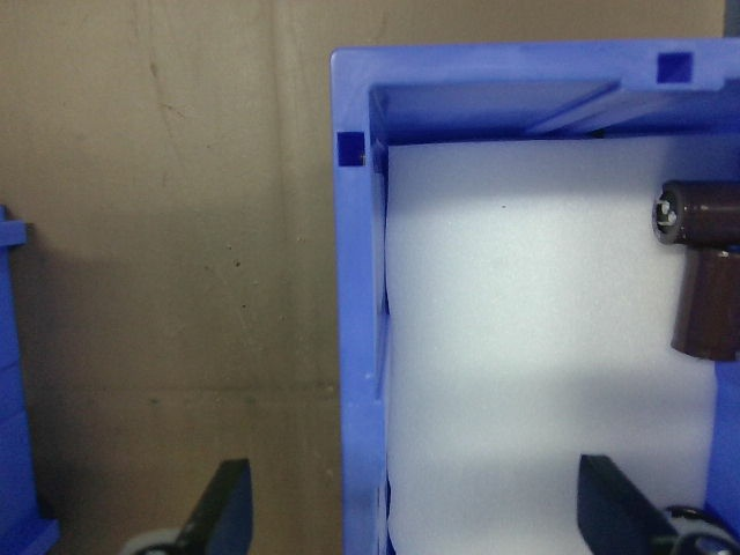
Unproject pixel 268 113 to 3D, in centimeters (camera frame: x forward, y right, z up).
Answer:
(29.2, -5.8, 8.9)

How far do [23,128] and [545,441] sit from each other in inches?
13.54

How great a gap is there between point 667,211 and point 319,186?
182mm

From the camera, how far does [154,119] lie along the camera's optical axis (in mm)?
295

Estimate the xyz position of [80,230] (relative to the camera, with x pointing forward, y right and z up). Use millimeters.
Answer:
(307, -169, 26)

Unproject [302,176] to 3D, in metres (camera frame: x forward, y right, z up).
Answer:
(0.296, -0.040, 0.056)

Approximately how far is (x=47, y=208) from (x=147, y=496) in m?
0.184

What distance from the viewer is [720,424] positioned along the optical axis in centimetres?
29.2

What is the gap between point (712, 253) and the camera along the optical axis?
26.5 cm

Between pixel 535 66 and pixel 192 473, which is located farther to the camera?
pixel 192 473

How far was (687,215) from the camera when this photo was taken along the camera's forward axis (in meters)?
0.258

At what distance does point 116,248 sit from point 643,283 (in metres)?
0.295

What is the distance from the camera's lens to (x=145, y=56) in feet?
0.950

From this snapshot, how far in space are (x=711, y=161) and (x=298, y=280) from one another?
9.05 inches

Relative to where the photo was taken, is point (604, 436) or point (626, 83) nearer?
point (626, 83)

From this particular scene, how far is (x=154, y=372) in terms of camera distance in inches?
12.56

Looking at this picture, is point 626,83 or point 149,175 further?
point 149,175

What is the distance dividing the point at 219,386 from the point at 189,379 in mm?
18

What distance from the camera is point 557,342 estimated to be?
11.67 inches

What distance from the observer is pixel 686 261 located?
0.282 meters

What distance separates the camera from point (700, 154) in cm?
27.8
